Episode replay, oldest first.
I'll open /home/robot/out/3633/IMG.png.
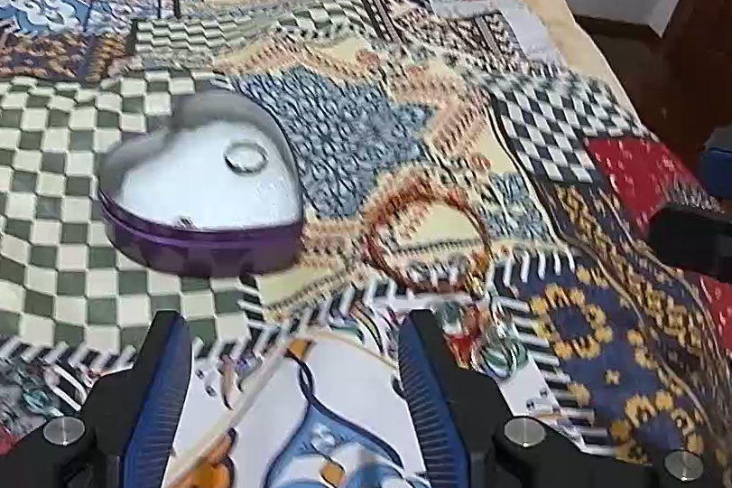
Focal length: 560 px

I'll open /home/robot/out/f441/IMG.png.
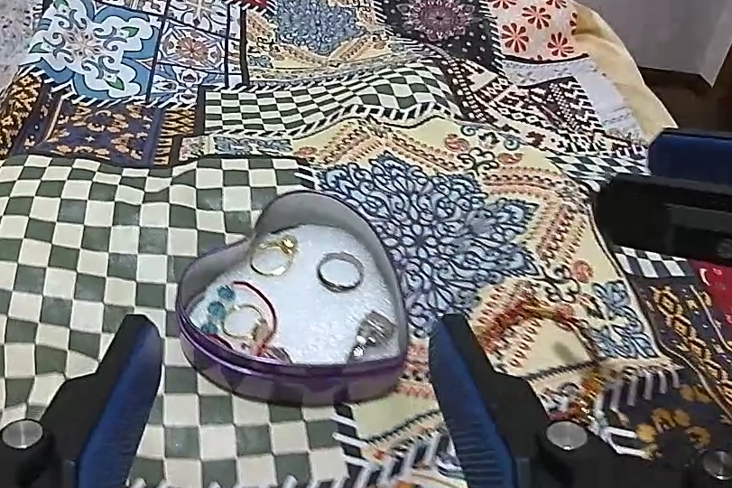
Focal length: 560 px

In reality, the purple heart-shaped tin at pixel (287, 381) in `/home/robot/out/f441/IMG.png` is 9.7 cm wide.
